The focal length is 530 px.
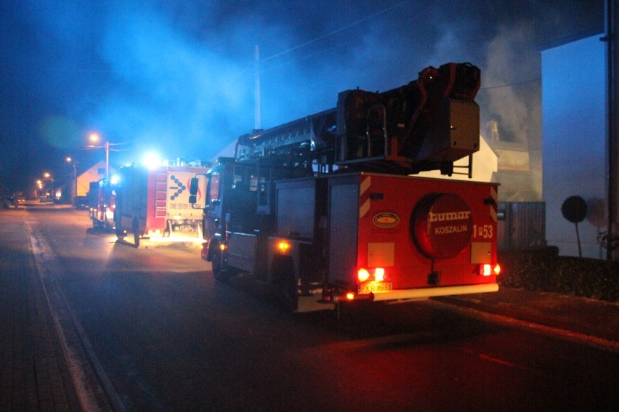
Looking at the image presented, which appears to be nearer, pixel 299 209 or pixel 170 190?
pixel 299 209

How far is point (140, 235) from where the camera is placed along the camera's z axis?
1994 centimetres

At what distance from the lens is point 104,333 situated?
743cm

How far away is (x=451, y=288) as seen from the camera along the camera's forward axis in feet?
25.5

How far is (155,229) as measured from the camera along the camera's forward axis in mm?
19484

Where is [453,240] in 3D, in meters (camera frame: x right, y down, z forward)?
(2.07, 0.50, 7.55)

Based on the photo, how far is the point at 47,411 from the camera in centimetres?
465

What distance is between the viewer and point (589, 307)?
348 inches

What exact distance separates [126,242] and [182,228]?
4.14 m

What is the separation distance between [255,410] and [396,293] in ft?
10.1

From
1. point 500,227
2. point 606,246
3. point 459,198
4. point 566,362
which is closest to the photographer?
point 566,362

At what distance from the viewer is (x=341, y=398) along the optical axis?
5031mm

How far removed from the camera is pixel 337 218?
7500 millimetres

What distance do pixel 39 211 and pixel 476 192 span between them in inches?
2340

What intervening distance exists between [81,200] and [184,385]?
242ft

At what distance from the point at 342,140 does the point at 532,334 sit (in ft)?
13.3

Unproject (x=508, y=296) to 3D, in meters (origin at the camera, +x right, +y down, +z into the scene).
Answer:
(3.79, 1.73, 10.07)

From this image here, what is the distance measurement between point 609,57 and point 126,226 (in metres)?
18.2

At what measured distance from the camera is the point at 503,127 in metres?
35.9

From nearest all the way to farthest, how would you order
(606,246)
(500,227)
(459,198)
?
(459,198) → (606,246) → (500,227)

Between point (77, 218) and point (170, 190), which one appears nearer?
point (170, 190)

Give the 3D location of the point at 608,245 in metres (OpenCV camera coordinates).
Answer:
(6.96, 0.93, 12.28)
